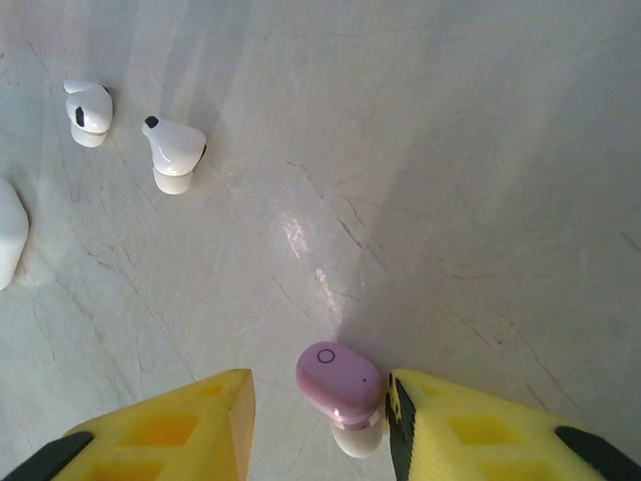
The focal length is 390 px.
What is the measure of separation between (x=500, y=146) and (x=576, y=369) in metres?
0.045

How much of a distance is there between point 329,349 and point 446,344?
1.12 inches

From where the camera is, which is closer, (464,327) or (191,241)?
(464,327)

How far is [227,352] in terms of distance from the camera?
0.411 ft

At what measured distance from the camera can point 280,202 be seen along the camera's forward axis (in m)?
0.109

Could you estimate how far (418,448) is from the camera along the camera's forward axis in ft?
0.226

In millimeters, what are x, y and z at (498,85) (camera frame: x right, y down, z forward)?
(36, -31, 77)

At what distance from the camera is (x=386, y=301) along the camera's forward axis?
9.4cm

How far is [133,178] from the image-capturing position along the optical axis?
148mm

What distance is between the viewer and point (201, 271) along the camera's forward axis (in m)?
0.130

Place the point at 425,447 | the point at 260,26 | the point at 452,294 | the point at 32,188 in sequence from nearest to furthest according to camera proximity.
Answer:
the point at 425,447, the point at 452,294, the point at 260,26, the point at 32,188

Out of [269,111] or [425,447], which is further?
[269,111]

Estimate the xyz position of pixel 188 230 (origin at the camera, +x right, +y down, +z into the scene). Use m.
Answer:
(-0.043, -0.004, 0.132)

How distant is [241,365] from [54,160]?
139 millimetres

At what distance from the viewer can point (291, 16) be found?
103mm

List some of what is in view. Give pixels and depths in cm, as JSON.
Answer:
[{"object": "pale table", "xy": [451, 201], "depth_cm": 8.4}, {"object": "pink earbud", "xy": [340, 383], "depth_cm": 8.9}]

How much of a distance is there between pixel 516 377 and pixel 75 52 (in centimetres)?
19.9

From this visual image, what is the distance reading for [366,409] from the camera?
88mm
